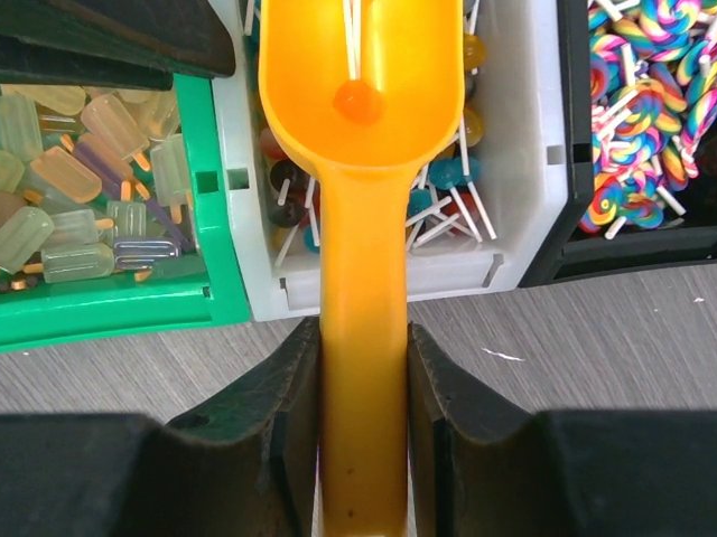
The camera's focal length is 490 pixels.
**Which is closest to the camera between the point at (x=455, y=75) and the point at (x=187, y=131)?**
The point at (x=455, y=75), by the look of it.

**Tell me which of the point at (x=623, y=52) and the point at (x=567, y=319) sits nearer to the lens.**
The point at (x=623, y=52), I think.

**Now determine: the point at (x=5, y=131) or the point at (x=352, y=448), which is farther from the camera?**
The point at (x=5, y=131), I'd say.

**Estimate the distance that separates the point at (x=352, y=448) and the point at (x=5, y=131). No need to be exact.**
That's roughly 196 mm.

**please estimate depth for the point at (x=145, y=158)
No need to be exact.**
Depth: 211 mm.

